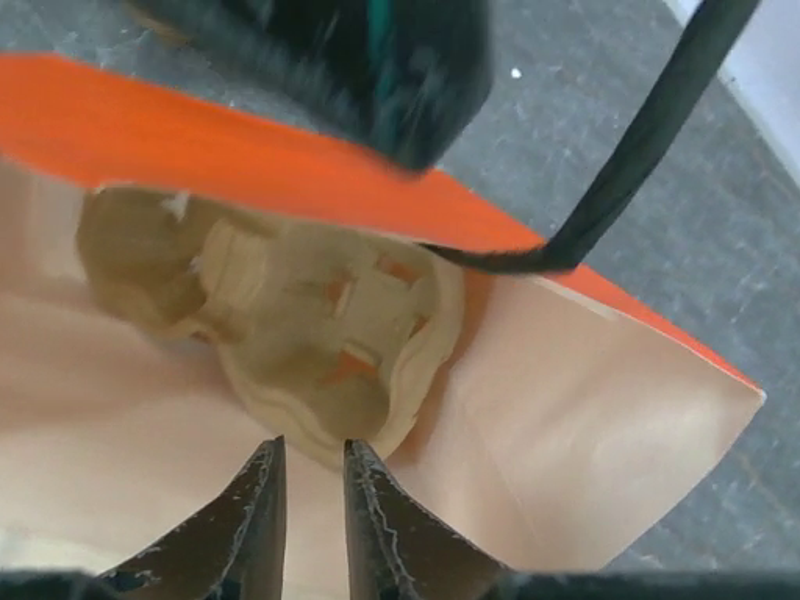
- The brown moulded cup tray at (288, 313): how far in front of the fingers, along the direction the hand points?
- approximately 13.6 centimeters
- does the gripper need to shift left to line up with the brown moulded cup tray at (288, 313)
- yes
